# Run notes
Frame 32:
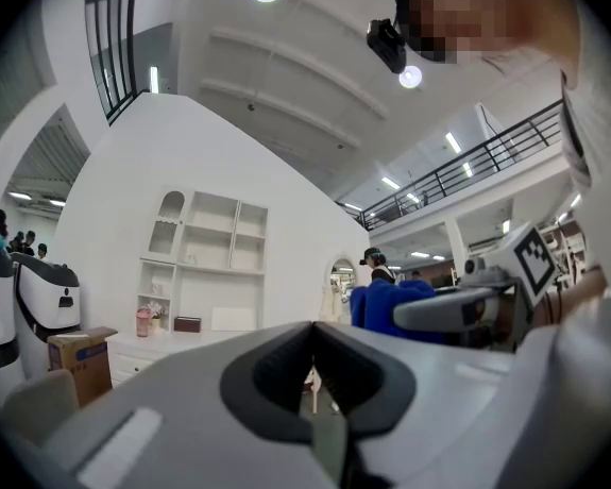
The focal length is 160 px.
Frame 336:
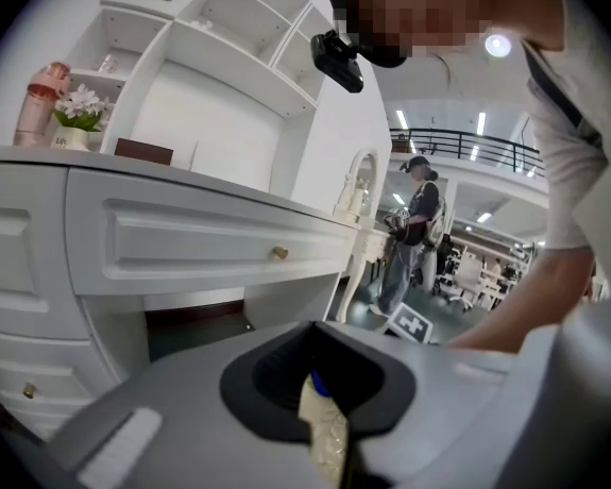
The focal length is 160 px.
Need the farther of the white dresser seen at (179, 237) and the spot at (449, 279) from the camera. spot at (449, 279)
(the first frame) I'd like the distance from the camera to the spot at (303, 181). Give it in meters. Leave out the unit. 2.14
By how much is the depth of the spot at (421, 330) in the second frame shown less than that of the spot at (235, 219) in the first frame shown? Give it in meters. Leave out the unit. 1.13
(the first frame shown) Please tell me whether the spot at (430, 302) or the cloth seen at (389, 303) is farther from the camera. cloth seen at (389, 303)
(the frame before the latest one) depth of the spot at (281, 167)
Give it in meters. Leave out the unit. 2.02
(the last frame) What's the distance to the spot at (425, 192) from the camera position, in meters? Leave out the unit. 1.12
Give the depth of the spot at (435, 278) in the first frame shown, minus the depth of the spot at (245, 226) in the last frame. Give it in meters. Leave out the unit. 4.85
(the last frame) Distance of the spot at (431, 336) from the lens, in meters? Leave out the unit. 1.14
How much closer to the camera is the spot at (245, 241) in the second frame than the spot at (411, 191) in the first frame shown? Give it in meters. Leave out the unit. 3.59
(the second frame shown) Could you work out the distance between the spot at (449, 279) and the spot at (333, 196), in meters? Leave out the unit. 3.26
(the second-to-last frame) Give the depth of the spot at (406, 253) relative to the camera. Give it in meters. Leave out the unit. 4.93
